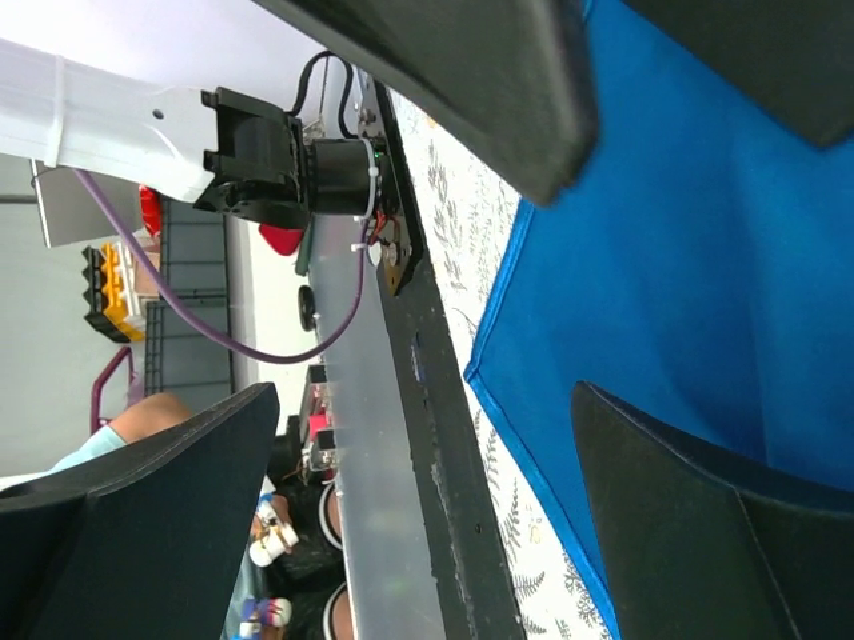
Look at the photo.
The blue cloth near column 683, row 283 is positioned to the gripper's right.
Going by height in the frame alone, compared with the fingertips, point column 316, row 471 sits lower.
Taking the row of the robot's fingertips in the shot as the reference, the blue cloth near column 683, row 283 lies above it.
